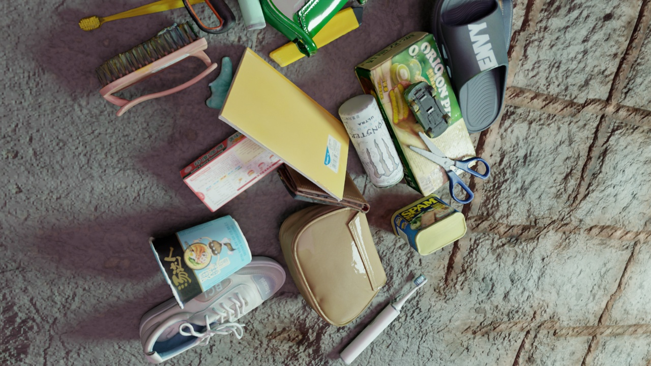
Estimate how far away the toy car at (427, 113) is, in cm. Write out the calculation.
Edge pixels: (412, 83), (441, 133)
Physical span across the view ≈ 8.5 cm
Span in pixels = √((441 − 412)² + (133 − 83)²) = 58 px
Focal length ≈ 470 px
Depth = focal length × physical span ÷ span in pixels = 470 × 8.5 ÷ 58 = 68.9 cm
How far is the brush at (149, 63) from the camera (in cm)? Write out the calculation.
Edge pixels: (101, 95), (206, 42)
Physical span across the view ≈ 14.9 cm
Span in pixels = √((206 − 101)² + (95 − 42)²) = 118 px
Depth = focal length × physical span ÷ span in pixels = 470 × 14.9 ÷ 118 = 59.3 cm
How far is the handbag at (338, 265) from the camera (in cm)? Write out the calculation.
Edge pixels: (312, 205), (352, 321)
Physical span across the view ≈ 20.0 cm
Span in pixels = √((352 − 312)² + (321 − 205)²) = 123 px
Depth = focal length × physical span ÷ span in pixels = 470 × 20.0 ÷ 123 = 76.4 cm
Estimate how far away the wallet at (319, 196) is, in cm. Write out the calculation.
Edge pixels: (277, 169), (369, 209)
Physical span across the view ≈ 15.1 cm
Span in pixels = √((369 − 277)² + (209 − 169)²) = 100 px
Depth = focal length × physical span ÷ span in pixels = 470 × 15.1 ÷ 100 = 71.0 cm
